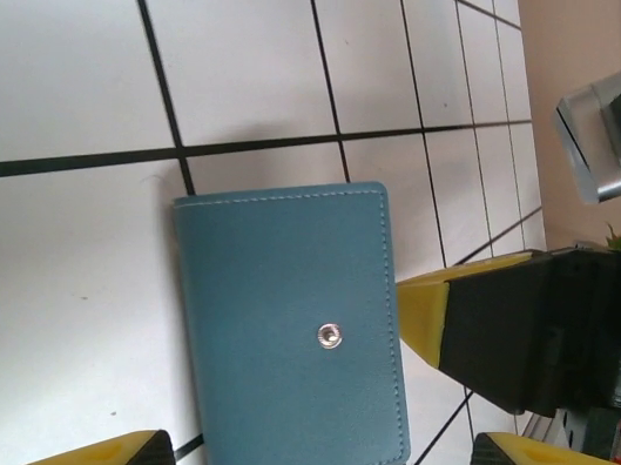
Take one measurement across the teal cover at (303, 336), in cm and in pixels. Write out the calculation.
Real span: about 7.4 cm
Edges: (190, 350), (397, 325)
Span in the image = sqrt((397 - 190)^2 + (350 - 325)^2) = 209 px
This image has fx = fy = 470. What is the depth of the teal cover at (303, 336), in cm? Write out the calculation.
Depth = focal length * real span / span in the image = 470 * 7.4 / 209 = 16.6 cm
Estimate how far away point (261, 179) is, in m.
0.19
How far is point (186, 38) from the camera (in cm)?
16.7
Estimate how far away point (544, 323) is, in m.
0.17
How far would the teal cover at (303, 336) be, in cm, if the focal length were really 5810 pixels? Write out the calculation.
Depth = focal length * real span / span in the image = 5810 * 7.4 / 209 = 205.7 cm
